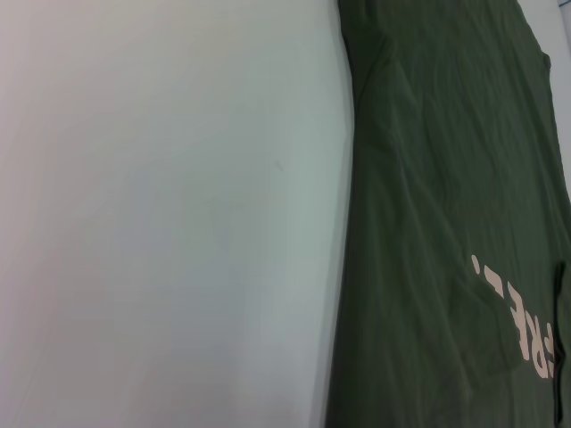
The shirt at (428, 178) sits 32.2 cm from the camera.
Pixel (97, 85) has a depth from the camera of 15.7 cm.
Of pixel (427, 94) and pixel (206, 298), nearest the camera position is pixel (206, 298).
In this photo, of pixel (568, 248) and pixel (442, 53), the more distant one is pixel (568, 248).
